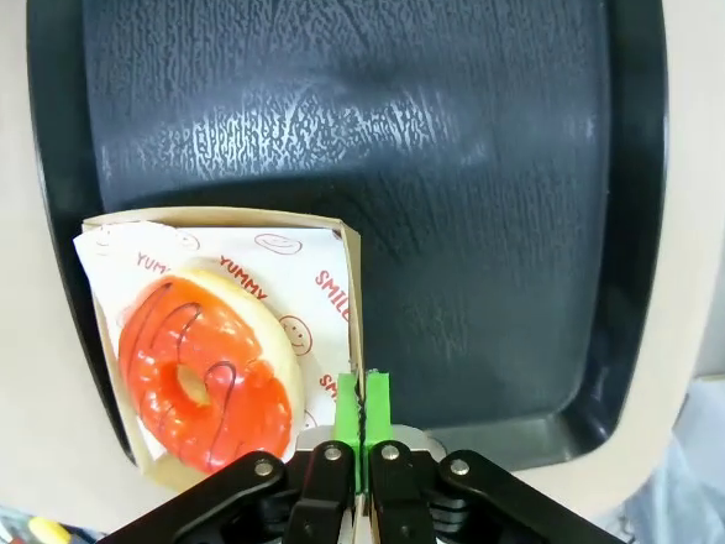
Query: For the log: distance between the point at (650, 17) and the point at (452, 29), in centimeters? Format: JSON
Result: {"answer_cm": 9.5}
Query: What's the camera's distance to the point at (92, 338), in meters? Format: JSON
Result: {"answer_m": 0.200}
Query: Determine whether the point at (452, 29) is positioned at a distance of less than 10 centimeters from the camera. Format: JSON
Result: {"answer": false}
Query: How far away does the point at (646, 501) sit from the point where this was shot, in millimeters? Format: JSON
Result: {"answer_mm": 1489}
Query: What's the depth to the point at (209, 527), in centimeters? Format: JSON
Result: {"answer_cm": 8.0}
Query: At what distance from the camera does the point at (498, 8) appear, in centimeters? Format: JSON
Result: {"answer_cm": 17.0}
